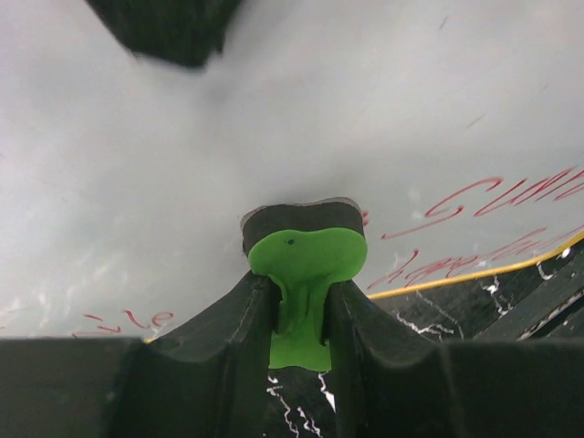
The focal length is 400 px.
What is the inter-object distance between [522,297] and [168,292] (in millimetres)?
236

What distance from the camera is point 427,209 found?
14.7 cm

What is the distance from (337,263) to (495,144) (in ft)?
0.19

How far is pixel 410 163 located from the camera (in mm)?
116

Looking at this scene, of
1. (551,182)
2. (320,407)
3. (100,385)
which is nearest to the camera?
(100,385)

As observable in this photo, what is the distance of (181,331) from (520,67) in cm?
9.6

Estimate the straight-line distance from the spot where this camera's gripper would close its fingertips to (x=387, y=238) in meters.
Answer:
0.04

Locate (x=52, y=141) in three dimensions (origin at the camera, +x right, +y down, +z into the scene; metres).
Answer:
(-0.049, -0.016, 0.082)

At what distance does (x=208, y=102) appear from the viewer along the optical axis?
3.16 inches

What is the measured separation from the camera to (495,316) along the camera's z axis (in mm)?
266

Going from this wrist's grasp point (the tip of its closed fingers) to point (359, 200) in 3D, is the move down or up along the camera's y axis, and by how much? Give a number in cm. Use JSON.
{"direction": "up", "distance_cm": 2.5}

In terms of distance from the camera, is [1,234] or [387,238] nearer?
[1,234]

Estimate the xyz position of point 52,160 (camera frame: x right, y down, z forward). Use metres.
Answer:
(-0.052, -0.013, 0.087)

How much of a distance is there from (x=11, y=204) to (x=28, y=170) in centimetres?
1.7

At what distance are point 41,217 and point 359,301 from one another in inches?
3.42

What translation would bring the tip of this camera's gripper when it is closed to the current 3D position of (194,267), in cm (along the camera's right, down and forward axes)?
(-3.8, -0.1, -0.3)

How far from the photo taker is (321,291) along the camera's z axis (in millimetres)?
124

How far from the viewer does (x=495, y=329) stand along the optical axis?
10.54 inches

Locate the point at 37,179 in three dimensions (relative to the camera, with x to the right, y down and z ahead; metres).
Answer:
(-0.058, -0.009, 0.092)

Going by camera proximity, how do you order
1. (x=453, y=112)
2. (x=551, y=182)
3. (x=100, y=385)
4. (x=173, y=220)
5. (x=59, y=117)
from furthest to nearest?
(x=551, y=182) → (x=173, y=220) → (x=453, y=112) → (x=59, y=117) → (x=100, y=385)

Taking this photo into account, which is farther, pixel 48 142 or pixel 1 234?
pixel 1 234

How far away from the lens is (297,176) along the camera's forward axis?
11.1 centimetres

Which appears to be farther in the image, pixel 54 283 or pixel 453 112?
pixel 54 283

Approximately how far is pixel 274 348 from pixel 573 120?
0.385 ft

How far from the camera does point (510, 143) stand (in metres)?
0.12

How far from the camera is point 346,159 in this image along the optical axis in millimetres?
108

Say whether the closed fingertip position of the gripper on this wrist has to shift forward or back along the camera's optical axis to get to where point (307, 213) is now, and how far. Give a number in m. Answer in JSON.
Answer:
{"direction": "back", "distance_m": 0.032}
